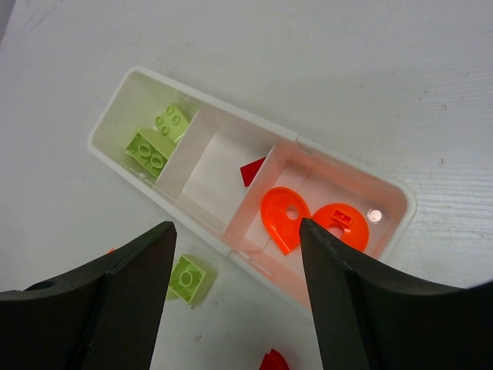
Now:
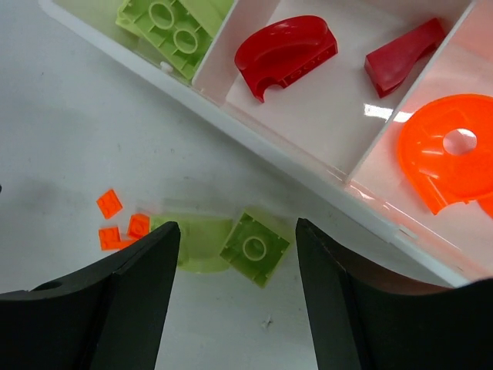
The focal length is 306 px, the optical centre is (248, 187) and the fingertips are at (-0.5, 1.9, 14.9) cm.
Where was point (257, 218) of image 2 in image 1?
[189, 259]
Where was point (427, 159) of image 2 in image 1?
[279, 222]
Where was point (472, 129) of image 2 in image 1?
[295, 206]
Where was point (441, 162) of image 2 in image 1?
[287, 224]
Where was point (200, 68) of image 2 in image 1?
[160, 175]
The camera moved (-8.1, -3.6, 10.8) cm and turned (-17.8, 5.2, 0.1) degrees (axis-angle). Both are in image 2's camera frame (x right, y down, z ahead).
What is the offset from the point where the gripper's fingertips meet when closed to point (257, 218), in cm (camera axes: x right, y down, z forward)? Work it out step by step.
In image 1: (189, 259)
Lens distortion: small
With the camera's turn undone = (189, 259) rotated by (17.8, -5.2, -0.1) degrees = (161, 163)
Shift in x = 161 - 257 = -96 px
Pixels from centre = 161 - 248 = -87 px
Depth = (focal length × move right - pixels from centre × move ahead) / shift = (306 × (-8.1) - (-87) × 10.8) / (-96) = (-2478.6 - (-939.6)) / (-96) = -1539 / (-96) = 16.0 cm
Right of the camera = (x - centre x) × depth / focal length = (257 - 248) × 16.0 / 306 = 0.5 cm
Down from the camera = (y - centre y) × depth / focal length = (218 - 187) × 16.0 / 306 = 1.6 cm
Offset = (right, down, depth) - fingertips = (0.5, 1.6, 16.0) - (-0.5, 1.9, 14.9) = (1.0, -0.3, 1.1) cm
If I closed now, would that point be between the fingertips? maybe
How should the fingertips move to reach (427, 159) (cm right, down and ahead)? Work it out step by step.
In image 1: (279, 222)
Lens distortion: small
With the camera's turn undone = (279, 222) rotated by (17.8, -5.2, -0.1) degrees = (251, 126)
Shift in x = 251 - 427 = -176 px
Pixels from centre = 251 - 248 = 3 px
Depth = (focal length × move right - pixels from centre × move ahead) / shift = (306 × (-8.1) - 3 × 10.8) / (-176) = (-2478.6 - 32.4) / (-176) = -2511 / (-176) = 14.3 cm
Right of the camera = (x - centre x) × depth / focal length = (427 - 248) × 14.3 / 306 = 8.4 cm
Down from the camera = (y - centre y) × depth / focal length = (159 - 187) × 14.3 / 306 = -1.3 cm
Offset = (right, down, depth) - fingertips = (8.4, -1.3, 14.3) - (-0.5, 1.9, 14.9) = (8.9, -3.2, -0.6) cm
If I closed now, would that point be between the fingertips? no
